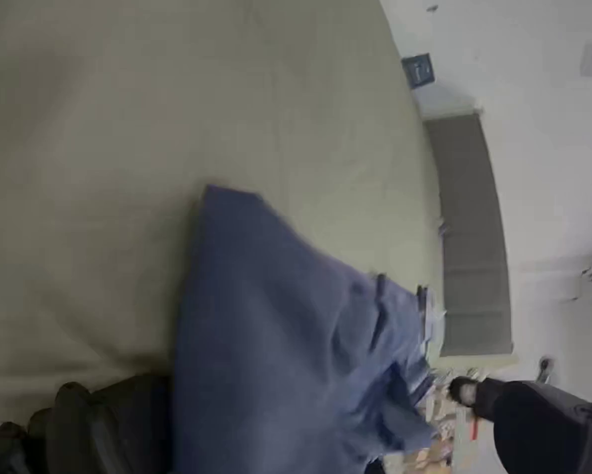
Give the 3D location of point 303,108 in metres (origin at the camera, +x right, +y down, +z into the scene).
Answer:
(0.003, -0.095, 0.198)

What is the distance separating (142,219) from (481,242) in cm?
116.7

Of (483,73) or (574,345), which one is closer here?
(483,73)

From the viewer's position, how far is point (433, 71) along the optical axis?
106.0 centimetres

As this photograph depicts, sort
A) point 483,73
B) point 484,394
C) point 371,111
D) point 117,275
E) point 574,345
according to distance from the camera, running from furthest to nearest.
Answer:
1. point 574,345
2. point 483,73
3. point 371,111
4. point 484,394
5. point 117,275

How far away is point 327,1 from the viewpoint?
25.6cm

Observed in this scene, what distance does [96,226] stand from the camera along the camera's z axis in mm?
78

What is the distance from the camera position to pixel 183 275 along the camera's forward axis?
0.107m

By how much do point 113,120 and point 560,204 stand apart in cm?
301.6

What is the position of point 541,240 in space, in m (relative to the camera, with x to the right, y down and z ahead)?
(3.053, 0.017, 2.633)

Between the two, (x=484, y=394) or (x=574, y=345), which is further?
(x=574, y=345)

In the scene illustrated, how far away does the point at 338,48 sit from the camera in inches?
10.66

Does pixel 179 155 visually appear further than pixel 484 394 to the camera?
No

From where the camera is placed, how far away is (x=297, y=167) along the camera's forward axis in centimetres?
18.9

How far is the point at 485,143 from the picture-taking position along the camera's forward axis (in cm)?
107.9

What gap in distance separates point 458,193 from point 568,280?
5867 mm

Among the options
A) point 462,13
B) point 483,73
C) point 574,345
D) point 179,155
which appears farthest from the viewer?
point 574,345

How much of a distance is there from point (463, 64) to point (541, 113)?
0.605 metres

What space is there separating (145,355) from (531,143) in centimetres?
203.8

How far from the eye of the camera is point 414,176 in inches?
26.50

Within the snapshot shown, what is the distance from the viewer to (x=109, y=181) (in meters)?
0.082

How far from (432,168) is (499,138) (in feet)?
2.605

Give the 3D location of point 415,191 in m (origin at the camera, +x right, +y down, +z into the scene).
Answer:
(0.293, -0.118, 0.656)
